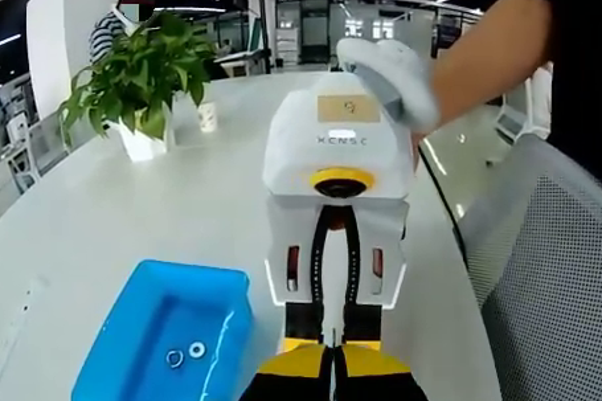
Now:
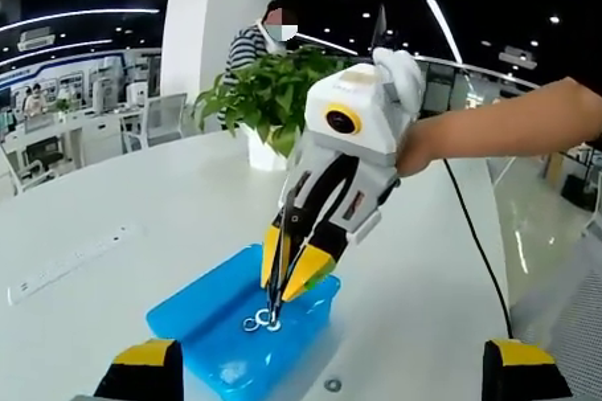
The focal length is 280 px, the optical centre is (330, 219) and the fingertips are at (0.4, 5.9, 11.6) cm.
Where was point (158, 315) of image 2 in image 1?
[81, 390]
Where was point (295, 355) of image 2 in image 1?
[229, 382]
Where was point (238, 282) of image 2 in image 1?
[147, 310]
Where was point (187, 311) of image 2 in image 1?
[108, 371]
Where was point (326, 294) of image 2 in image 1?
[237, 295]
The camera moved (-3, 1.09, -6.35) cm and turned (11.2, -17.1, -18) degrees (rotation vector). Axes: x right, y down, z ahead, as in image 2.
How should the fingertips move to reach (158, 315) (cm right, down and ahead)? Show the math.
Match in image 1: (81, 390)
Lens distortion: too large to triangulate
Depth ≈ 21.2 cm
Right of the camera ≈ -16.0 cm
Down from the camera ≈ 8.9 cm
From the fingertips = (right, down, depth) - fingertips = (-16.0, 8.9, 21.2) - (0.4, 5.9, 11.6) = (-16.4, 3.0, 9.6) cm
Would the fingertips close on that exact spot? no
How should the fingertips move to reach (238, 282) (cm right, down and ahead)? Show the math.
Match in image 1: (147, 310)
Lens distortion: large, but it has little effect on this depth
With the camera's turn undone = (147, 310) rotated by (-11.2, 17.1, 18) degrees = (217, 310)
Disparity in y = 310 - 282 = 28 px
Pixels from centre = 310 - 219 = 91 px
Depth = (focal length · move down - pixels from centre · move ahead) / disparity = (280 · 1.09 - 91 · (-6.35)) / 28 = (305.2 - (-577.85)) / 28 = 883.05 / 28 = 31.5 cm
Right of the camera ≈ -11.0 cm
Down from the camera ≈ 7.5 cm
From the fingertips = (right, down, depth) - fingertips = (-11.0, 7.5, 31.5) - (0.4, 5.9, 11.6) = (-11.4, 1.6, 19.9) cm
Would the fingertips close on that exact spot? no
